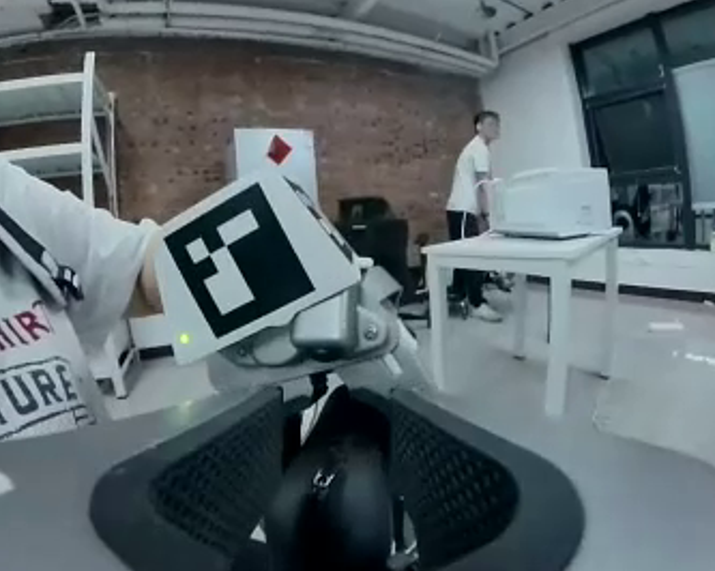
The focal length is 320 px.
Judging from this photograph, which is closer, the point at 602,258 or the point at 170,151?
the point at 170,151

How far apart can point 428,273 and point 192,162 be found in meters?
1.98

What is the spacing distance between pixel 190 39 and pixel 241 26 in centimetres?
48.1

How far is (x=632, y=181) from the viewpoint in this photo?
8.220 ft

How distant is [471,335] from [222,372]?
2.26 m

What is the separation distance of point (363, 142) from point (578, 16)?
2434mm

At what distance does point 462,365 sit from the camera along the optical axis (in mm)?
1816

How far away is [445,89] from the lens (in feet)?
10.24

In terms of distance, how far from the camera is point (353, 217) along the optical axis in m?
1.85

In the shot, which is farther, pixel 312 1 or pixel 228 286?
pixel 312 1

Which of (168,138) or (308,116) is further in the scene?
(308,116)

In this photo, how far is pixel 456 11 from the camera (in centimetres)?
238.2

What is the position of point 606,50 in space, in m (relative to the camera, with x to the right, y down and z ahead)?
(2.524, -2.164, 2.245)

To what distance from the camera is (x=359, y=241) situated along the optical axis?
1749 mm

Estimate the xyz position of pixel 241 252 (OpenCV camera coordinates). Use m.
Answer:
(-0.047, -0.013, 0.127)

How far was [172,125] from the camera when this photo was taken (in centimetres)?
204.5

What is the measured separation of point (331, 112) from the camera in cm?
260.8
